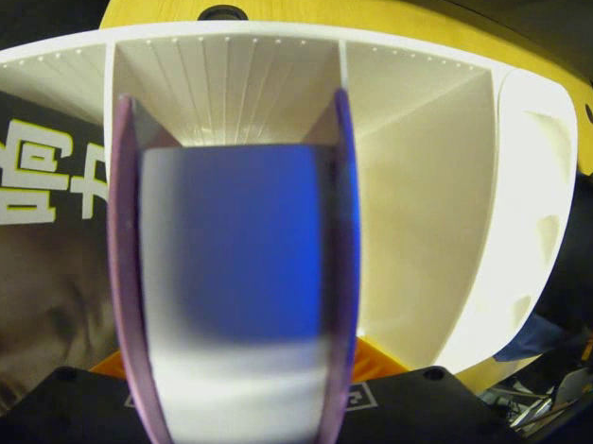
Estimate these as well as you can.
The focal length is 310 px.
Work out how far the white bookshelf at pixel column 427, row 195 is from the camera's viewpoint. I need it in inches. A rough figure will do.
7in
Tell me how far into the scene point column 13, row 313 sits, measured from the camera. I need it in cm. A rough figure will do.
7cm
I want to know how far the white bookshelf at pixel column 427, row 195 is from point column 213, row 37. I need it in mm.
165mm
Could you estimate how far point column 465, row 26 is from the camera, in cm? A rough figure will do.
33cm
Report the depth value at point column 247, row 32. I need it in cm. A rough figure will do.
8cm
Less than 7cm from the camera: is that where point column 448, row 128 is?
no
